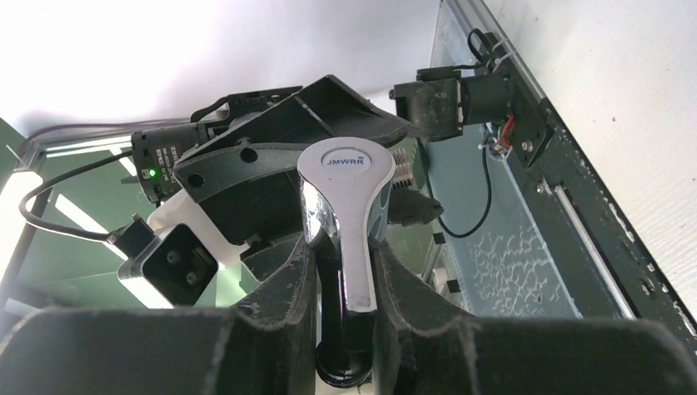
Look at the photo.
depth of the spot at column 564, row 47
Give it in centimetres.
35.9 centimetres

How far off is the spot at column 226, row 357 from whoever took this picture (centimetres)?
3.6 centimetres

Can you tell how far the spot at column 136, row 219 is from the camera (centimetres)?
20.4 centimetres

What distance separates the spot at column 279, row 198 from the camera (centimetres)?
21.6 centimetres

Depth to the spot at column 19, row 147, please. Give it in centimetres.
78.0 centimetres

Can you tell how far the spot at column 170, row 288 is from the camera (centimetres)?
20.2 centimetres

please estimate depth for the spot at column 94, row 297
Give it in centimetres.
197.6 centimetres

